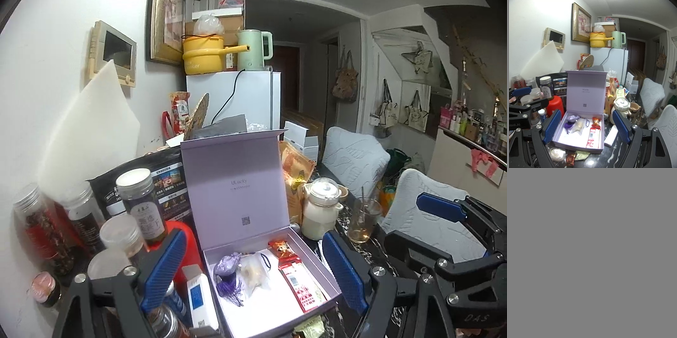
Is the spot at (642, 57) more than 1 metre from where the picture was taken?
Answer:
Yep.
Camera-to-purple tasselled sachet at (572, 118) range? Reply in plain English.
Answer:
Its depth is about 0.396 metres.
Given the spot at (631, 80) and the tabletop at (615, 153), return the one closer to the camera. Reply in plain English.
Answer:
The tabletop at (615, 153) is nearer.
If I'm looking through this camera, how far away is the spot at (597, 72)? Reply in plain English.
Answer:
Roughly 0.405 metres from the viewpoint.
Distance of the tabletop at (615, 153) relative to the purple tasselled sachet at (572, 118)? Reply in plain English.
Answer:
~0.298 metres
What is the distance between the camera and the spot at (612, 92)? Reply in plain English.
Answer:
About 0.414 metres.
